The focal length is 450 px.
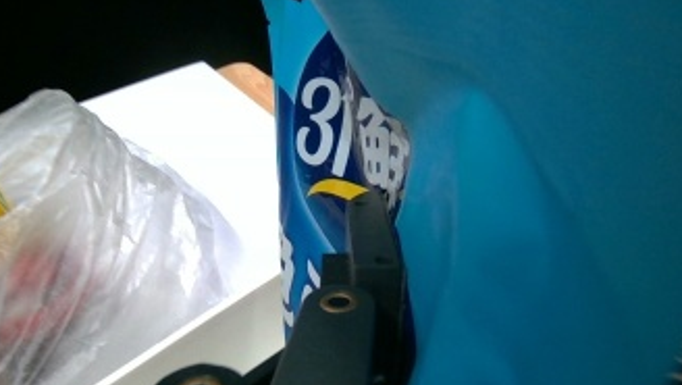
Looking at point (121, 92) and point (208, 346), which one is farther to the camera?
point (121, 92)

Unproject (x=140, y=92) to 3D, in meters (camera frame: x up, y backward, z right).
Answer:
(0.128, -0.583, -0.257)

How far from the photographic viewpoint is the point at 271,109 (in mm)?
579

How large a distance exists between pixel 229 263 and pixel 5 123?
7.76 inches

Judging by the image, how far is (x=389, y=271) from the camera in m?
0.081

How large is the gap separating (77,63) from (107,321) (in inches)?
42.25

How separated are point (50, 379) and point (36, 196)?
0.097m

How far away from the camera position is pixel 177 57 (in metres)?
1.258

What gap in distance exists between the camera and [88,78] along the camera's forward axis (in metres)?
1.140

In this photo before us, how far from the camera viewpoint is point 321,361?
0.061 m

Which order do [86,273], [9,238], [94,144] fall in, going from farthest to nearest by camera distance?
[94,144] → [86,273] → [9,238]

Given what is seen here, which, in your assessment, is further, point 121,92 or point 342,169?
point 121,92

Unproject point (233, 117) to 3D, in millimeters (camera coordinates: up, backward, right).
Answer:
(89, -538, -127)

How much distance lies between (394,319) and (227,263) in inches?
11.95

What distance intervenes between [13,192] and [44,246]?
0.697ft

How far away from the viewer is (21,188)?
393 millimetres

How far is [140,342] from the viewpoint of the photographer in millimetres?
264

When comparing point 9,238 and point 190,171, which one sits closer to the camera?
point 9,238

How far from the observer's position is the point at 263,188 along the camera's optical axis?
0.447m

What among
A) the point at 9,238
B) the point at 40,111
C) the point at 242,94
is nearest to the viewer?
the point at 9,238

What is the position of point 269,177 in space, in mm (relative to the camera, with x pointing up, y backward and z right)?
(15, -459, -72)

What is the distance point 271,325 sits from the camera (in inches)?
11.49

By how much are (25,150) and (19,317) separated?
0.187 m
